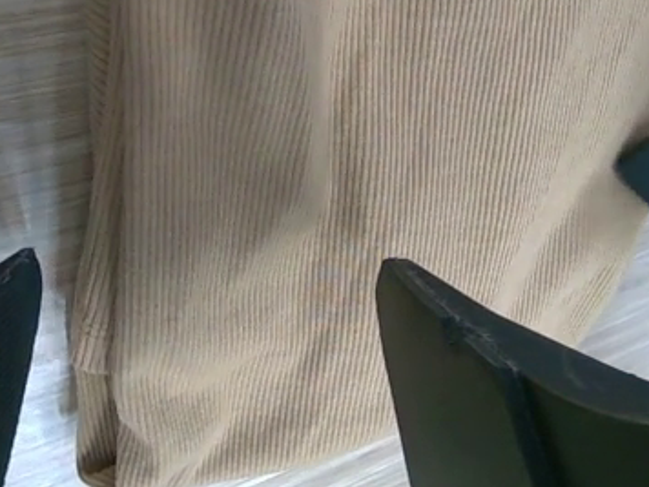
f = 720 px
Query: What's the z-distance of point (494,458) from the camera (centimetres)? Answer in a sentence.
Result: The camera depth at point (494,458) is 9.4 cm.
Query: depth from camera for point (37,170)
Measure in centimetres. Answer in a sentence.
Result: Relative to the camera, point (37,170) sits at a depth of 14.2 cm.
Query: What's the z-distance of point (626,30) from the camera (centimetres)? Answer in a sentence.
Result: In this image, the depth of point (626,30) is roughly 17.4 cm.
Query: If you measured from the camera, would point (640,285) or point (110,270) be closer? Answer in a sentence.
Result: Checking point (640,285) against point (110,270), the one with less depth is point (110,270).
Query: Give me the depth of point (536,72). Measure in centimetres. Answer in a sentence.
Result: The camera is separated from point (536,72) by 16.5 cm.
